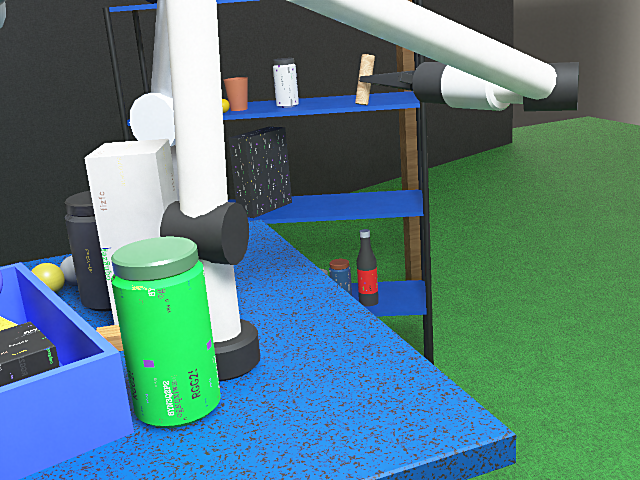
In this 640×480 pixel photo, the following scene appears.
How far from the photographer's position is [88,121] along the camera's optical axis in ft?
11.439

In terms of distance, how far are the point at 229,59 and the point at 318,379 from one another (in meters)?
3.461

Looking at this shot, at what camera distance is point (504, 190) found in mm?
4479

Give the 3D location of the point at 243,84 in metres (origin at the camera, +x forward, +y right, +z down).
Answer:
(2.060, -0.214, -0.435)

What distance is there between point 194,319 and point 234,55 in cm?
352.5

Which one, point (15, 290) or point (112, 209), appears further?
point (15, 290)

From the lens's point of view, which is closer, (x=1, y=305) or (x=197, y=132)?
(x=197, y=132)

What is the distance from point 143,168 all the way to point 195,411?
0.259 metres

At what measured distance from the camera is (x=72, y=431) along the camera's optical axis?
1.913 ft

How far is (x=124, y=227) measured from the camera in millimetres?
758

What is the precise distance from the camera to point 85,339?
2.085 feet

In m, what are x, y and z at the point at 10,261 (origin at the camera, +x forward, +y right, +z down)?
(3.375, -1.418, 0.099)

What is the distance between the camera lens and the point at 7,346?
618mm

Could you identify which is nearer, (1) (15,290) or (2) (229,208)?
(2) (229,208)

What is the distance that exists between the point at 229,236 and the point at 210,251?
0.021 m

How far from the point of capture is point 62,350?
0.721 meters

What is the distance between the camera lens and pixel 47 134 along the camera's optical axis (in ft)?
11.064

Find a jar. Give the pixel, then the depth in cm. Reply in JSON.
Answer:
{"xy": [165, 331], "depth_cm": 58.4}
